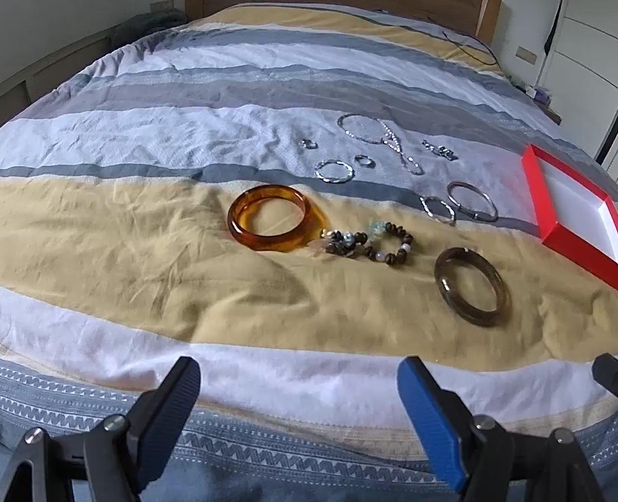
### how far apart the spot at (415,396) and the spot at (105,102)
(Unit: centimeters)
66.2 centimeters

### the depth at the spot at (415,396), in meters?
0.093 meters

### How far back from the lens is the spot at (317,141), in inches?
14.3 inches

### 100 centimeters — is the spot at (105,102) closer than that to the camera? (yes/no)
Yes

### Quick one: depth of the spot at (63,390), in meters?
0.133 meters

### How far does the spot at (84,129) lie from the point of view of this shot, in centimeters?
37.8 centimeters

